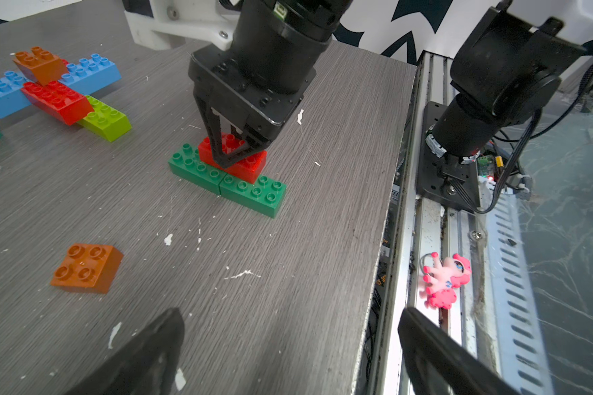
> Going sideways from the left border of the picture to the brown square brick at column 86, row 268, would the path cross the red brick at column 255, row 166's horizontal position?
no
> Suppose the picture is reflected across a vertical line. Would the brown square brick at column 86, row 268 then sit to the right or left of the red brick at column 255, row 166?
right
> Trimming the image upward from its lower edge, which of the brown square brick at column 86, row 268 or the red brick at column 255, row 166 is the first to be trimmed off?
the brown square brick
